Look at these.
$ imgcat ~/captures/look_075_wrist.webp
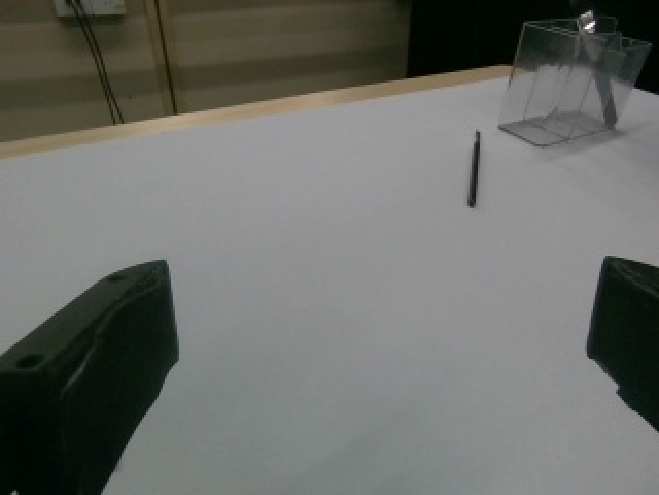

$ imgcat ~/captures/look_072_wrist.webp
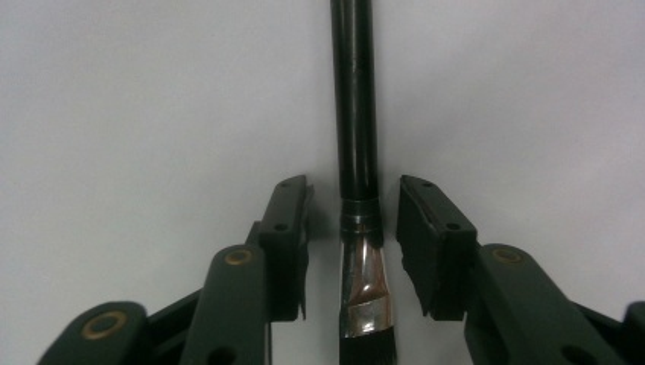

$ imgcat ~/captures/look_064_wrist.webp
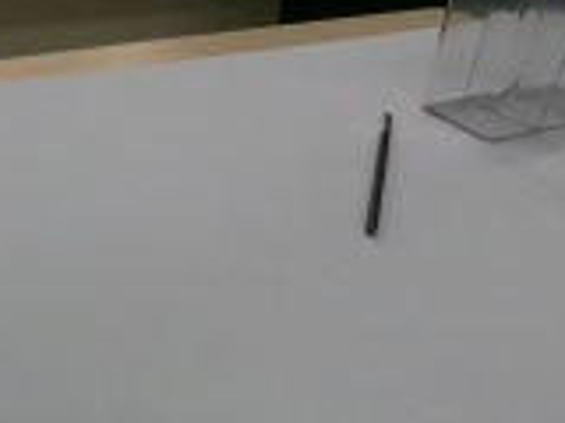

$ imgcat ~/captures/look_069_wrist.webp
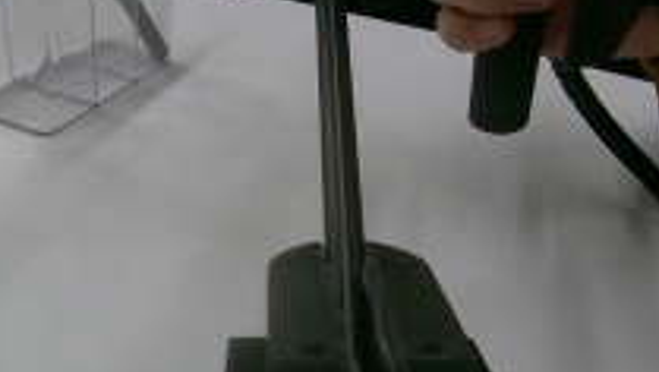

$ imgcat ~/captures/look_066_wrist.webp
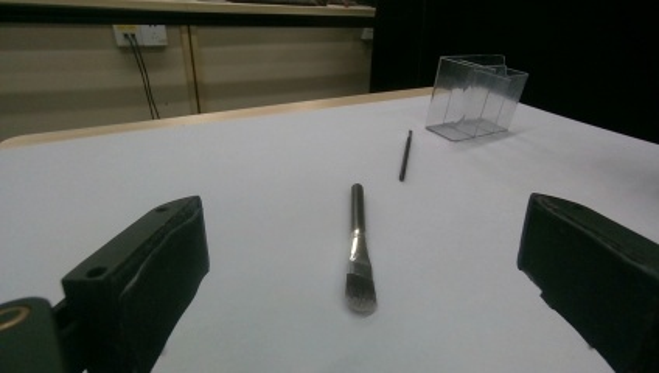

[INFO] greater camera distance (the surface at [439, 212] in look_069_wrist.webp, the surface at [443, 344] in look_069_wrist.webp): the surface at [439, 212] in look_069_wrist.webp
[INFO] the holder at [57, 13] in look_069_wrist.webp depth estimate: 13 inches
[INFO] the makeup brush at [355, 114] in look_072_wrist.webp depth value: 3 inches
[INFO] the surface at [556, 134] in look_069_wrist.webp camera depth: 18 inches
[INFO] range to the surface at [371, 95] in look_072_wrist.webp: 3 inches
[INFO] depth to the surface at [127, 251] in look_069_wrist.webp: 11 inches
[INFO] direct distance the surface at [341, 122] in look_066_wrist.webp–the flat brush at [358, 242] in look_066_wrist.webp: 11 inches
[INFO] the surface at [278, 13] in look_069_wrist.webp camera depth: 22 inches
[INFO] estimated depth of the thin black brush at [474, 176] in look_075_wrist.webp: 14 inches
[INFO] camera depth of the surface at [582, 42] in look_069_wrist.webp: 6 inches
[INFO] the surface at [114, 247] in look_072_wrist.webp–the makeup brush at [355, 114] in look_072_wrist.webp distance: 4 inches
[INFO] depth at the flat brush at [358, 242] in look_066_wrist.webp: 10 inches
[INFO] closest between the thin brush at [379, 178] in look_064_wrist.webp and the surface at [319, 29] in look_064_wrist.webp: the thin brush at [379, 178] in look_064_wrist.webp
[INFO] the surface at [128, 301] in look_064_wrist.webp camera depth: 11 inches
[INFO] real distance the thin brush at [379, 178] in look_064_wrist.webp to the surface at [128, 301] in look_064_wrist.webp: 6 inches
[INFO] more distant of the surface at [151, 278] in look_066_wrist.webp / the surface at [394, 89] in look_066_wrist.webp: the surface at [394, 89] in look_066_wrist.webp
